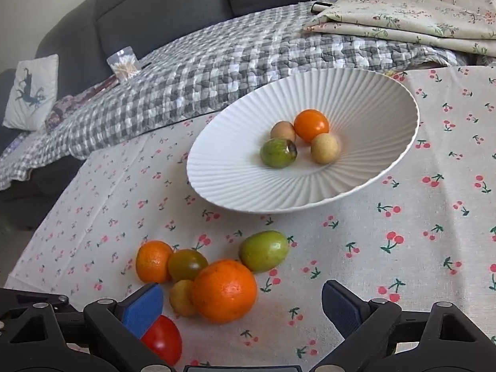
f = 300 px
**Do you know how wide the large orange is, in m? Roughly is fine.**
~0.04 m

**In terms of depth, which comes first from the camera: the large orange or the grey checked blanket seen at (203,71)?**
the large orange

